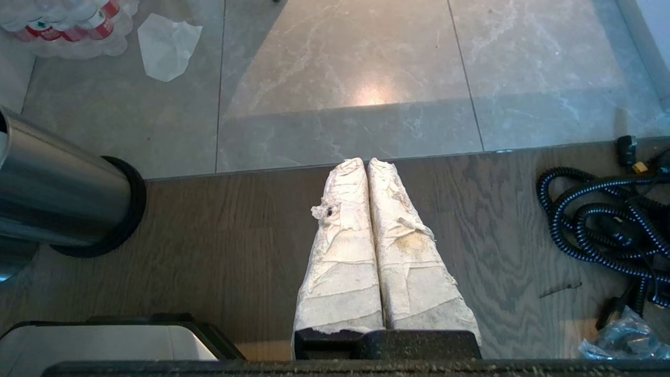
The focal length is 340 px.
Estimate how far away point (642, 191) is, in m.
0.700
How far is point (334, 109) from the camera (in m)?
0.815
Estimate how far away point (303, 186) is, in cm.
75.5
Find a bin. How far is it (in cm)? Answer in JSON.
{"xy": [57, 193], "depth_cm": 55.8}
